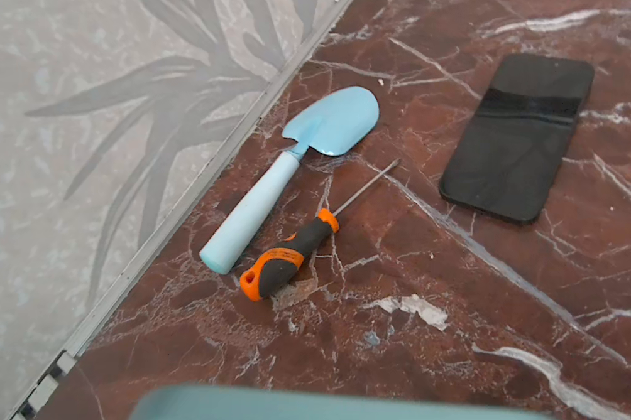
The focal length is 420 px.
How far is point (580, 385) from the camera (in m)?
0.222
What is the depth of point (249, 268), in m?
0.322
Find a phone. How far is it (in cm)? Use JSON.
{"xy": [504, 165], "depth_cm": 30.4}
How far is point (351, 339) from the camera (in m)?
0.270
